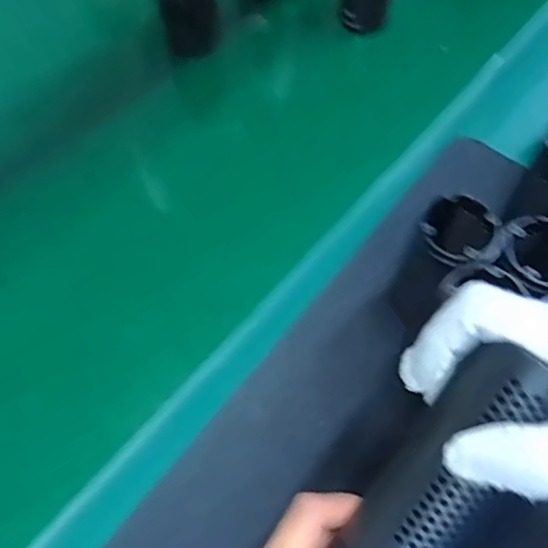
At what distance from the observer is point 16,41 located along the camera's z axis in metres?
0.816

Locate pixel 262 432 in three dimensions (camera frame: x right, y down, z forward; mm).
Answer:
(-7, 110, 389)

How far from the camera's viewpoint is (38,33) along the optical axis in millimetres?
825

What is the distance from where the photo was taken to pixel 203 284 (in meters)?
0.833

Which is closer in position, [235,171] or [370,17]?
[370,17]

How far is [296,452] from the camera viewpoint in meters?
0.384

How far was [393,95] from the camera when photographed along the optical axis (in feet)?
2.233

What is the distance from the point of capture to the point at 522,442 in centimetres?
18.6

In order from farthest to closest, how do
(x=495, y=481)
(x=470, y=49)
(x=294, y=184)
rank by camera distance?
1. (x=294, y=184)
2. (x=470, y=49)
3. (x=495, y=481)

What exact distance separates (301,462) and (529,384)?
0.224 meters

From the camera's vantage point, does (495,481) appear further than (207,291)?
No

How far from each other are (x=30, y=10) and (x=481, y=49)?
610 mm

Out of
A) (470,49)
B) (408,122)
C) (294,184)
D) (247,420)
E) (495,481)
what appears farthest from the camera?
(294,184)

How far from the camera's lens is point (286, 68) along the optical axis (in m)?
0.735

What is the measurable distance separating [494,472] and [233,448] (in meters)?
0.236

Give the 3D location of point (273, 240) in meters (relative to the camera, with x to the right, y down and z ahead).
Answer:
(0.002, -0.048, 0.825)

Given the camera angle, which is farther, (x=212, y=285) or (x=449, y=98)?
(x=212, y=285)

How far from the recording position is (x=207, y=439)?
0.391m

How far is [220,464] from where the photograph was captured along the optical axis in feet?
1.274

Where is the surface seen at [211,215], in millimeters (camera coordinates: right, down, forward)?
(-89, -85, 833)

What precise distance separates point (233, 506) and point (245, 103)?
0.558 m

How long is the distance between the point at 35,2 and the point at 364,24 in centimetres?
47.3

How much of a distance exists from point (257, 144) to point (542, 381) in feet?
2.174
